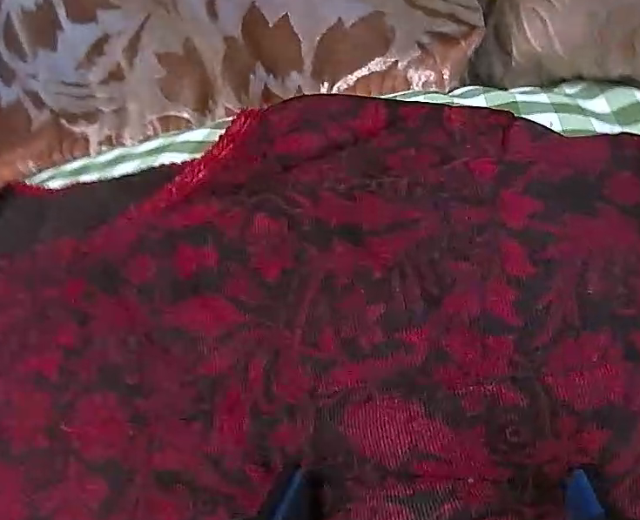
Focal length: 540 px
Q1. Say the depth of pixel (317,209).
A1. 6.2 in

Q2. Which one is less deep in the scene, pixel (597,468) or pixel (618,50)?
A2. pixel (597,468)

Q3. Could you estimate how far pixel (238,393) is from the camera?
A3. 4.7 in

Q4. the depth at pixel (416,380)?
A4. 4.3 in

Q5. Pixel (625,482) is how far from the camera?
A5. 3.3 in

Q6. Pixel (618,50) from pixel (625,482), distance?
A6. 7.8 in

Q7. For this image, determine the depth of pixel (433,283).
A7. 4.9 in

